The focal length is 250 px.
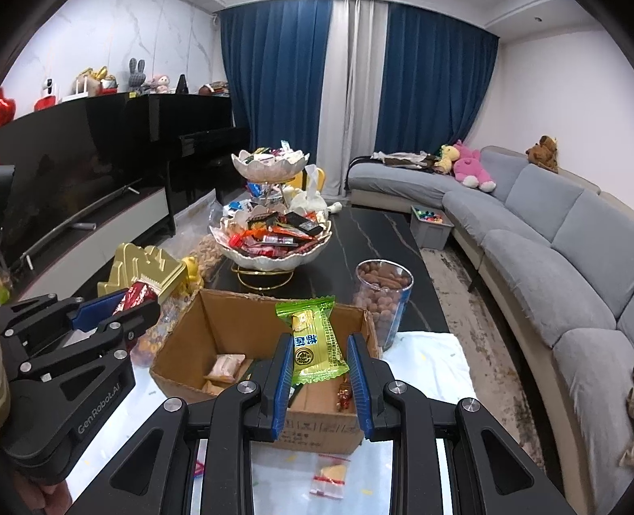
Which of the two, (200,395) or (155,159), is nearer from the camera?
(200,395)

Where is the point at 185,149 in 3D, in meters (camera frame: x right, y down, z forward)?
(-0.888, -0.747, 1.413)

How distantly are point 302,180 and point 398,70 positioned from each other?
1.95 metres

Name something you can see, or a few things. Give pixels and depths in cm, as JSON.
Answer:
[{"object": "pale packet", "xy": [227, 367], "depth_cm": 33.1}, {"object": "green snack packet", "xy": [315, 340], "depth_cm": 11.5}]

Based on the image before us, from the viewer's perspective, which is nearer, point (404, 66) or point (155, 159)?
point (155, 159)

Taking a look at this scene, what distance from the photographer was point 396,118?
2182mm

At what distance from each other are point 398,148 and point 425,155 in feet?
1.54

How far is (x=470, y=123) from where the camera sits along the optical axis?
6.719ft

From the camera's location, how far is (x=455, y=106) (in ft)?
6.47

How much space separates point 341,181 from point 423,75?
59.75 inches

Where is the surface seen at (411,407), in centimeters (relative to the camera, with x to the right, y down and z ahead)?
(2.9, 4.5, 6.1)

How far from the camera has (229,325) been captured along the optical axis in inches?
13.22

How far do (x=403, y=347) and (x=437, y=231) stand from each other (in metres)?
1.37

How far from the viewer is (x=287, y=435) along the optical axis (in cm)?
21.6

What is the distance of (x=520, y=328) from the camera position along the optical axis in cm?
72.7

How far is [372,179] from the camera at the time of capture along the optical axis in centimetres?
178.0

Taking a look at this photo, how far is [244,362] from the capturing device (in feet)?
1.20

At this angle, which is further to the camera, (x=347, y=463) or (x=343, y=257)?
(x=343, y=257)
